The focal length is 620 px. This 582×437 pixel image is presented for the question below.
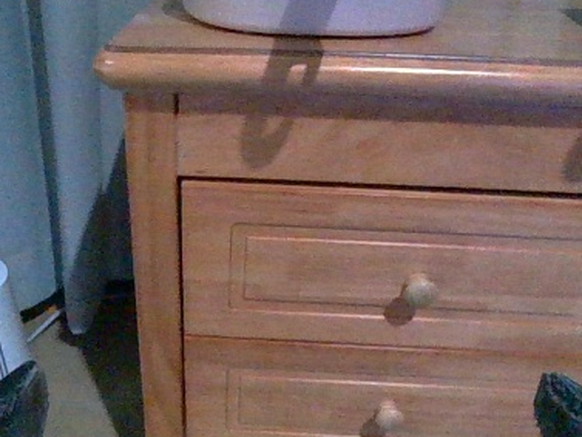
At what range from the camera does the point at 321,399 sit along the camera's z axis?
0.560 metres

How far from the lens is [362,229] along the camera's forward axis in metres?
0.468

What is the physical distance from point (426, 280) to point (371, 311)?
0.171 ft

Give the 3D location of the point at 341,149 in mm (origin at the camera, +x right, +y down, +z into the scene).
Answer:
(34, -47, 435)

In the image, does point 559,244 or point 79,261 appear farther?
point 79,261

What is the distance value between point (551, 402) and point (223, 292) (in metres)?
0.406

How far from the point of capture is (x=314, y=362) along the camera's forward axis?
535 mm

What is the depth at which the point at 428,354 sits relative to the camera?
534 mm

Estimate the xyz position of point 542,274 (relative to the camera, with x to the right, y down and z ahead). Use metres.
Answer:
(0.193, 0.044, 0.490)

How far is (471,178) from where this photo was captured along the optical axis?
449 millimetres

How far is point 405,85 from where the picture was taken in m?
0.397

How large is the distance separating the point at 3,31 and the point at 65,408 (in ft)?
1.529

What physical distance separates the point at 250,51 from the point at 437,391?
0.344m

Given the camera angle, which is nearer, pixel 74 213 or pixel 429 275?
pixel 429 275

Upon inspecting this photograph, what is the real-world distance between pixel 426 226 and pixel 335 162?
0.287 ft

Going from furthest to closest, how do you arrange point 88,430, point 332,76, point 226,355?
point 88,430, point 226,355, point 332,76

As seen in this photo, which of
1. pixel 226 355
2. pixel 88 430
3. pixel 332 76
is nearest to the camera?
pixel 332 76

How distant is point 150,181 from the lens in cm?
43.5

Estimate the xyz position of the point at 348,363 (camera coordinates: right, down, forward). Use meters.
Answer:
(0.049, 0.127, 0.538)

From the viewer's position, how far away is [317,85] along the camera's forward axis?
0.394 m

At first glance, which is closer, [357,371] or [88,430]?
[357,371]

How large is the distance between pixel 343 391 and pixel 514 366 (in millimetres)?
148

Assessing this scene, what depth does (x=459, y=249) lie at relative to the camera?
48.0cm
